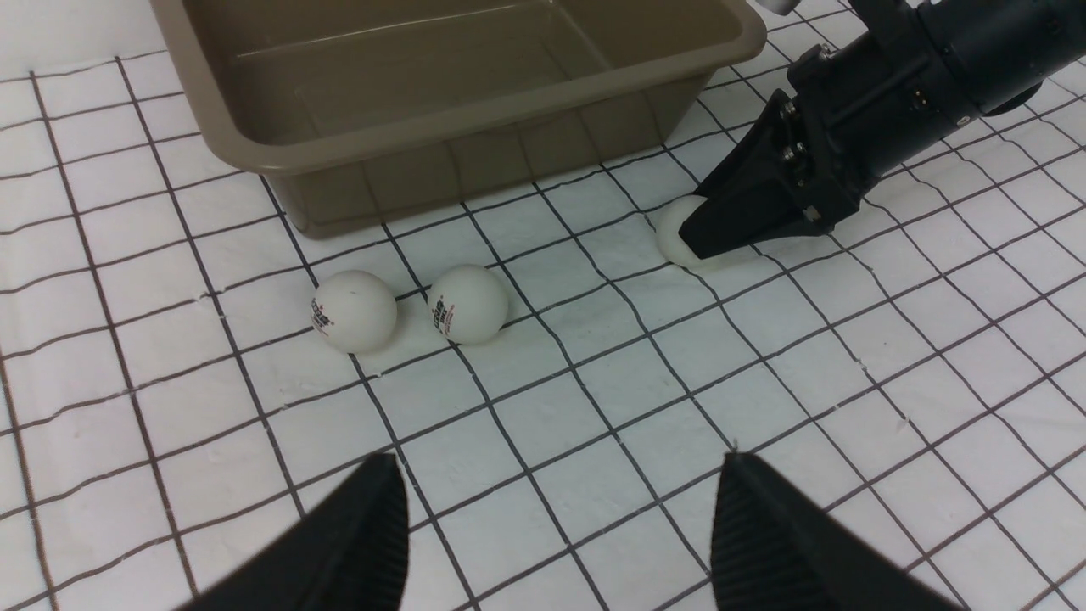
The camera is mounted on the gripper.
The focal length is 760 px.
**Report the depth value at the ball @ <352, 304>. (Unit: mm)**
Around 357 millimetres

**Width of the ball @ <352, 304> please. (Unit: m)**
Around 0.039 metres

